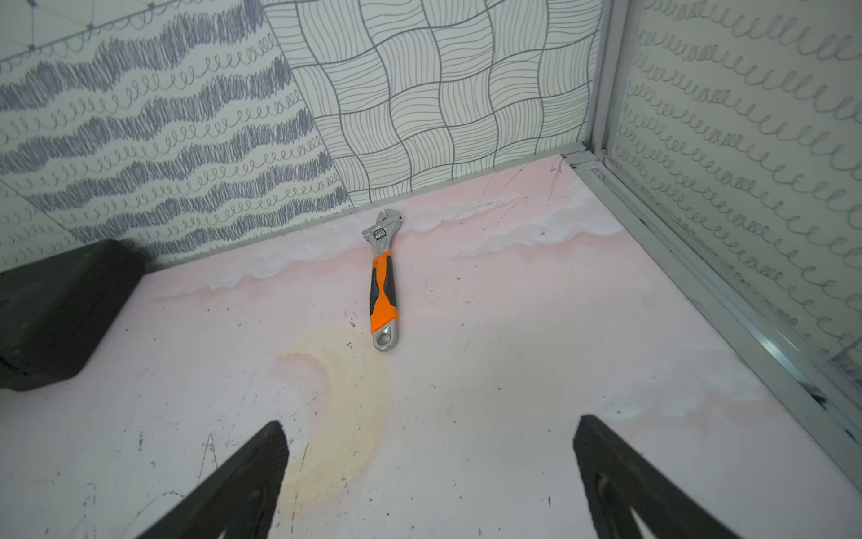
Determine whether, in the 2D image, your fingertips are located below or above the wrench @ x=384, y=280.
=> Below
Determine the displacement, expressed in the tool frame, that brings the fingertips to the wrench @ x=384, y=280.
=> Left 5.0 centimeters, down 7.6 centimeters and forward 22.9 centimeters
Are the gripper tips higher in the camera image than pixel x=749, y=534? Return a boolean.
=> True
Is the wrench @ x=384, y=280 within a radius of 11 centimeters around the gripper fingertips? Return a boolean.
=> False
